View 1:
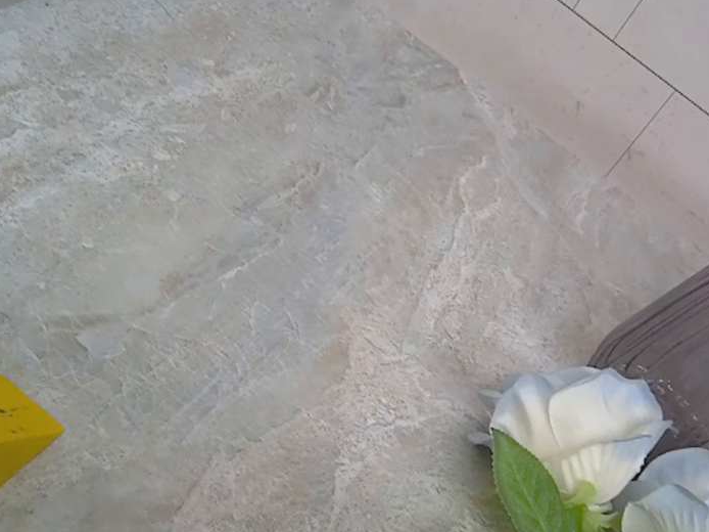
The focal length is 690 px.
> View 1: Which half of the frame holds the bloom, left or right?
Right
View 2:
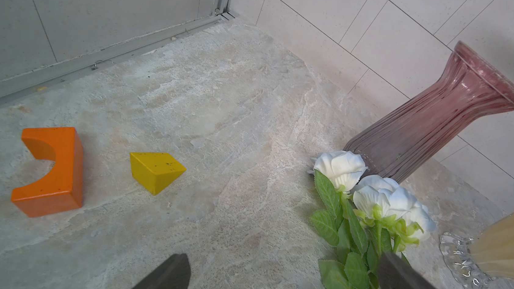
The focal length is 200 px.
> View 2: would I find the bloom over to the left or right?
Right
